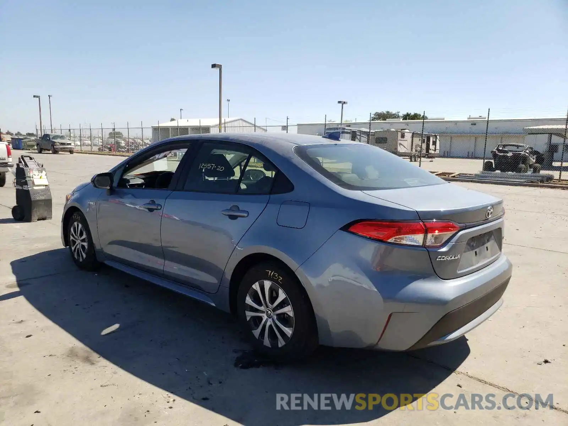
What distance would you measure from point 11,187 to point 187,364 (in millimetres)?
12643

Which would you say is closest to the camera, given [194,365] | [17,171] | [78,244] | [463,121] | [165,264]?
[194,365]

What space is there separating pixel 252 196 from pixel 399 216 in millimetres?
1152

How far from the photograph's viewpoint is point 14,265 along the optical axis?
17.3 ft

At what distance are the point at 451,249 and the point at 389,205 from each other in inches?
18.2

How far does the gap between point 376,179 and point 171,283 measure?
6.56ft

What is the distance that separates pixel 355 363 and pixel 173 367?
1314mm

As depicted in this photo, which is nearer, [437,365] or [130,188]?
[437,365]

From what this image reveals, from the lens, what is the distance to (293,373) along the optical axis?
9.84 ft

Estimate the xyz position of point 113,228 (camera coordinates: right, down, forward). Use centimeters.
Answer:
(-175, 15, 441)

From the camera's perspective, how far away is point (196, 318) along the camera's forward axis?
12.8 ft

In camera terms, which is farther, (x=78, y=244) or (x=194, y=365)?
(x=78, y=244)

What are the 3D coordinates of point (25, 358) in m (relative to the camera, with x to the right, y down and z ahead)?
(-1.87, 1.05, 3.12)

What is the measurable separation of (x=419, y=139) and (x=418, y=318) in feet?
120

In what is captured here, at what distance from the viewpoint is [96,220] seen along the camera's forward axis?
465 cm

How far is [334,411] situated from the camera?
262 cm

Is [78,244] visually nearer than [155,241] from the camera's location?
No

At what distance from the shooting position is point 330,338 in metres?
2.77

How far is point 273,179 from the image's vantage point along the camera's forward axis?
317cm

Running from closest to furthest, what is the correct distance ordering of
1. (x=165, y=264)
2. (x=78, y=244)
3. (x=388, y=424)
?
(x=388, y=424) < (x=165, y=264) < (x=78, y=244)

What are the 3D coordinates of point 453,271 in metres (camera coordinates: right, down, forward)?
(1.05, 0.36, 2.66)

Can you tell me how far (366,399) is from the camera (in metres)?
2.74

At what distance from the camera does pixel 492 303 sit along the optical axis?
9.99 feet
